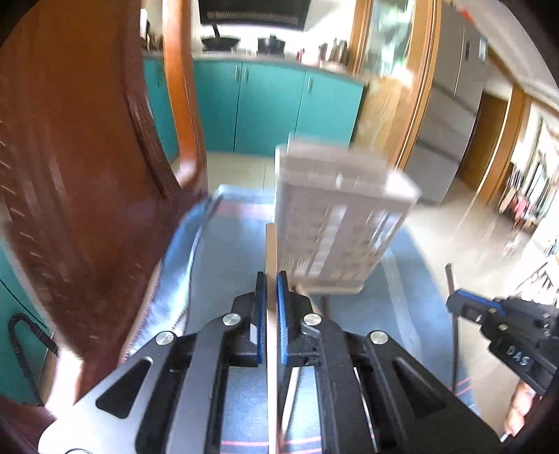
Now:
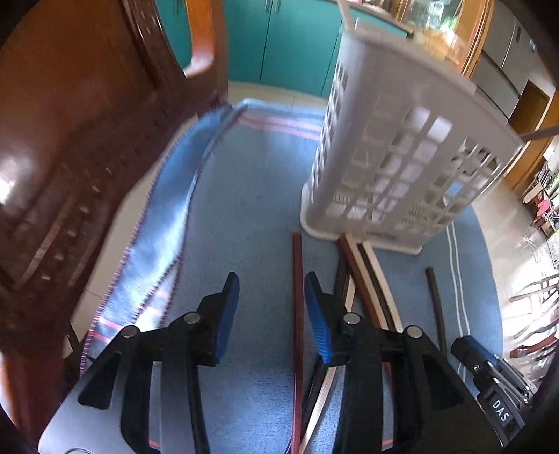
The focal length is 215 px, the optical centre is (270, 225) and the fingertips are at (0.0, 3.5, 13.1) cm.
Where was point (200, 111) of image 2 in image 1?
[189, 206]
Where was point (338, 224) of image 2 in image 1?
[290, 281]
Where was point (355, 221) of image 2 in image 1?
[300, 278]
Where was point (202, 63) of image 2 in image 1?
[189, 170]
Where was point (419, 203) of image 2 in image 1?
[341, 260]
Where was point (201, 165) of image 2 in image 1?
[195, 247]
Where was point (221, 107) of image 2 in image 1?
[203, 199]
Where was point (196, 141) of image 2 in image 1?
[188, 230]
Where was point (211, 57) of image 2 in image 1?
[194, 165]
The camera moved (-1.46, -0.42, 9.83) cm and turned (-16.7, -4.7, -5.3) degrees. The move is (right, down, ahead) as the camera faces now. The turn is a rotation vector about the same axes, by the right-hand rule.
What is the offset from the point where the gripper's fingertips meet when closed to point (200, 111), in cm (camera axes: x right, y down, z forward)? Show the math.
Same point in image 1: (189, 206)
Lens distortion: too large to triangulate
Depth by eye: about 17.9 cm
Right of the camera: about -6.9 cm
Down from the camera: about -11.0 cm
Offset = (right, down, depth) - fingertips = (-6.9, -11.0, 17.9) - (0.0, 3.5, 13.1) = (-6.9, -14.5, 4.8) cm
If I closed now, would that point be between the fingertips? no
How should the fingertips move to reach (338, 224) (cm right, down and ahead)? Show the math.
Same point in image 1: (290, 281)
Lens distortion: too large to triangulate
Depth by eye: about 18.2 cm
Right of the camera = (x - centre x) * depth / focal length = (338 - 270) * 18.2 / 215 = 5.8 cm
Down from the camera = (y - centre y) * depth / focal length = (224 - 225) * 18.2 / 215 = -0.1 cm
Offset = (right, down, depth) - fingertips = (5.8, -0.1, 18.2) - (0.0, 3.5, 13.1) = (5.8, -3.6, 5.1) cm
If I closed now, would that point be between the fingertips? no
